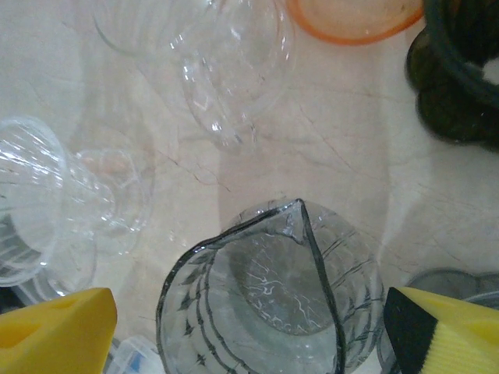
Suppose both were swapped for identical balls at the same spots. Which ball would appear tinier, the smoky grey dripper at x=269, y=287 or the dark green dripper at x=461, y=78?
the smoky grey dripper
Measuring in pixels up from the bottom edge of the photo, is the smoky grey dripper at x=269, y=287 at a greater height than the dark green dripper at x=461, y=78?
no
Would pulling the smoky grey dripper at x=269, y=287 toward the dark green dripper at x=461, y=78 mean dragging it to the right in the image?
yes
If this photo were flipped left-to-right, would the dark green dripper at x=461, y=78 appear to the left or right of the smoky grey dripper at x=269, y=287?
left
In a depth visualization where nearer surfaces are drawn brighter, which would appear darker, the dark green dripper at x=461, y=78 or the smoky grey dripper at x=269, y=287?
the smoky grey dripper
